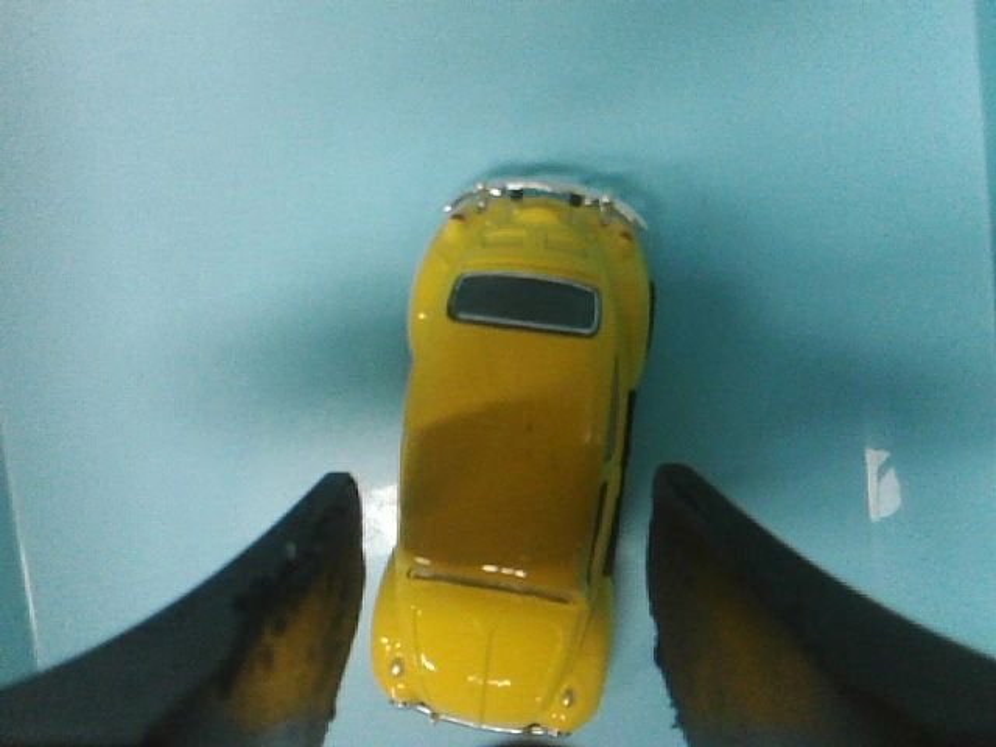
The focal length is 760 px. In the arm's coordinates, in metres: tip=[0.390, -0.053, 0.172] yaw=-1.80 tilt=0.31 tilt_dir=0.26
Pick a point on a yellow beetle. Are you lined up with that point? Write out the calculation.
Yellow beetle: pixel (523, 528)
Where the gripper would land: (505, 533)
Offset right in the image: about 0.003 m
Offset up in the image: about 0.002 m
Image right, in the arm's axes = (cos(yaw), sin(yaw)) = (cos(-1.80), sin(-1.80)) = (-0.227, -0.974)
Image up, in the arm's axes = (-sin(yaw), cos(yaw)) = (0.974, -0.227)
Move = offset right * image right + offset up * image up = 0.003 * (-0.227, -0.974) + 0.002 * (0.974, -0.227) = (0.001, -0.003) m
New position = tip + move = (0.390, -0.053) + (0.001, -0.003) = (0.391, -0.056) m
Length of the move = sqrt(0.001^2 + (-0.003)^2) = 0.003 m
Lined up (within 0.02 m)? 0.003 < 0.02, so yes
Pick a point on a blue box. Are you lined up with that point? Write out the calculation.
Blue box: pixel (187, 235)
Where the gripper would land: (505, 533)
Offset right in the image: about -0.077 m
Offset up in the image: about 0.049 m
Image right, in the arm's axes = (cos(yaw), sin(yaw)) = (cos(-1.80), sin(-1.80)) = (-0.227, -0.974)
Image up, in the arm's axes = (-sin(yaw), cos(yaw)) = (0.974, -0.227)
Move = offset right * image right + offset up * image up = -0.077 * (-0.227, -0.974) + 0.049 * (0.974, -0.227) = (0.065, 0.064) m
New position = tip + move = (0.390, -0.053) + (0.065, 0.064) = (0.455, 0.011) m
Length of the move = sqrt(0.065^2 + 0.064^2) = 0.091 m
Lined up (within 0.02 m)? 0.091 >= 0.02, so no
